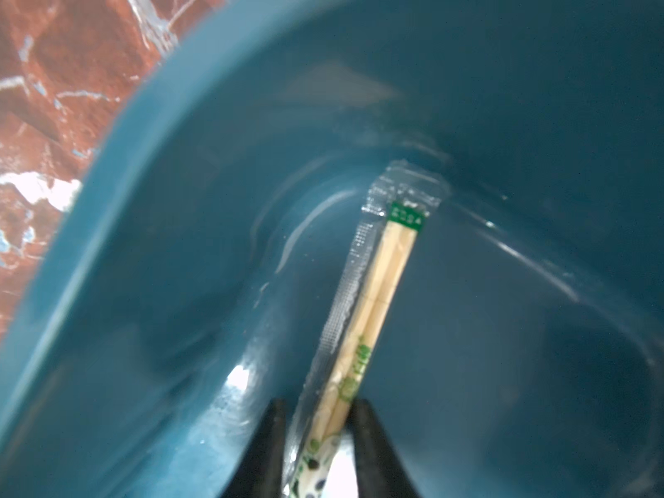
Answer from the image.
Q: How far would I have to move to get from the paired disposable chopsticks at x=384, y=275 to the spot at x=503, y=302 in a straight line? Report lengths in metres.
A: Around 0.039 metres, point to point.
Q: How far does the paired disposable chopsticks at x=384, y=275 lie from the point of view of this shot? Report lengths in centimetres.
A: Roughly 8.2 centimetres.
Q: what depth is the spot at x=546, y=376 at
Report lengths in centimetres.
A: I'd say 9.2 centimetres.
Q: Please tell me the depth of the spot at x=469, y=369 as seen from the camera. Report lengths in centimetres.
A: Depth: 9.2 centimetres.
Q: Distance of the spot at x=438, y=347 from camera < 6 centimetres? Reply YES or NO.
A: NO
